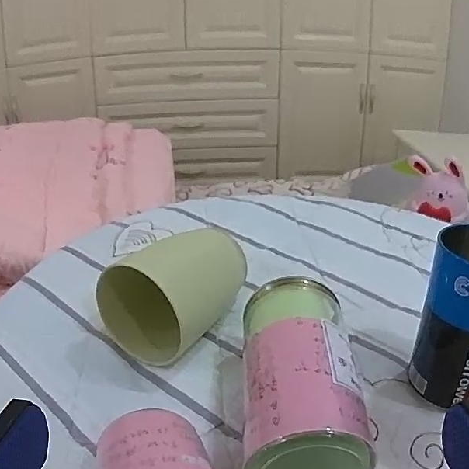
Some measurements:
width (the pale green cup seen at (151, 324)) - 2.8 inches
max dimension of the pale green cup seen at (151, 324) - 4.6 inches
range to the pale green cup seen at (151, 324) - 13.9 inches
